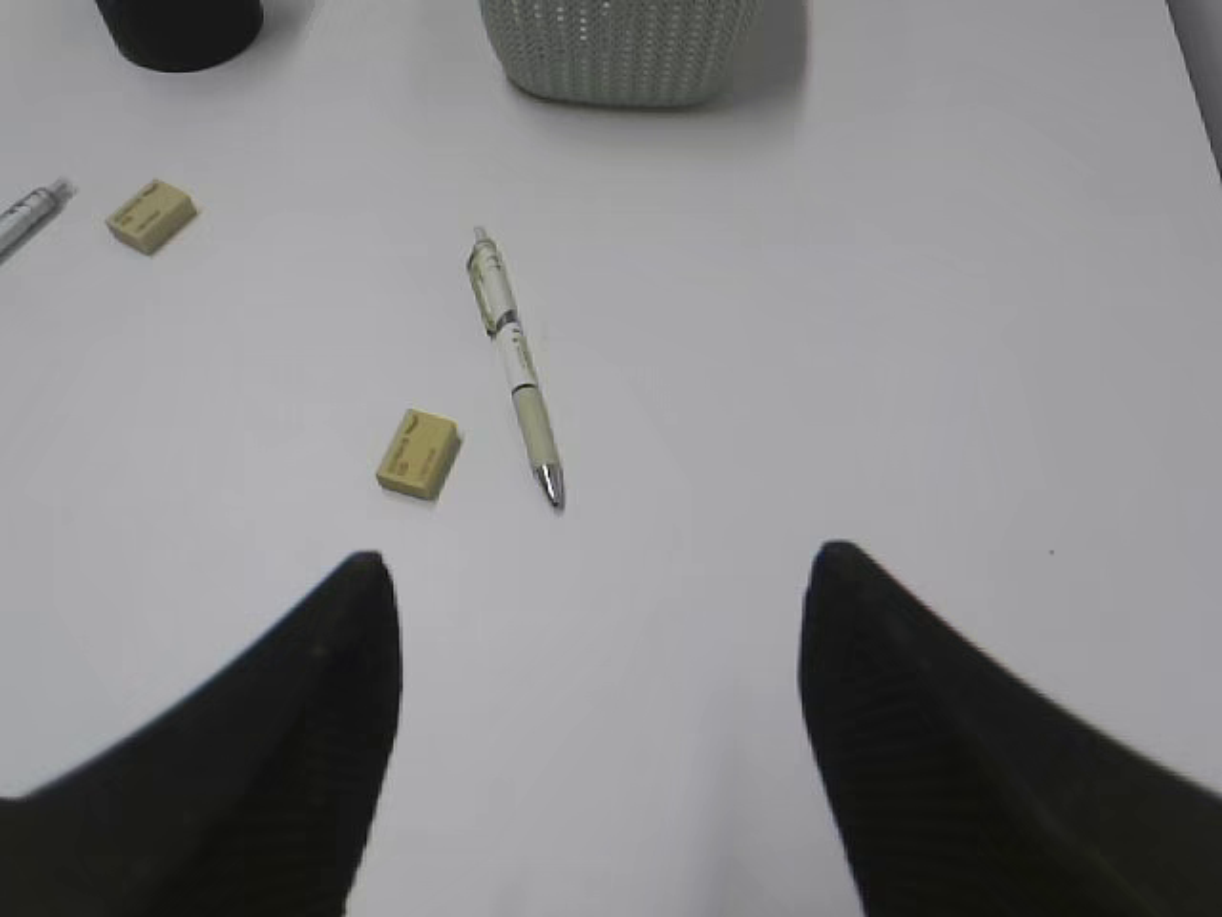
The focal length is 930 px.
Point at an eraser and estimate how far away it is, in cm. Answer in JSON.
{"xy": [159, 211], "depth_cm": 42.6}
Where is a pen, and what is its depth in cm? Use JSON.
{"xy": [489, 281], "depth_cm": 41.6}
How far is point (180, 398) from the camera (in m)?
0.389
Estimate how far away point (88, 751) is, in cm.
31.7
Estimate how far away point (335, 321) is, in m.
0.411
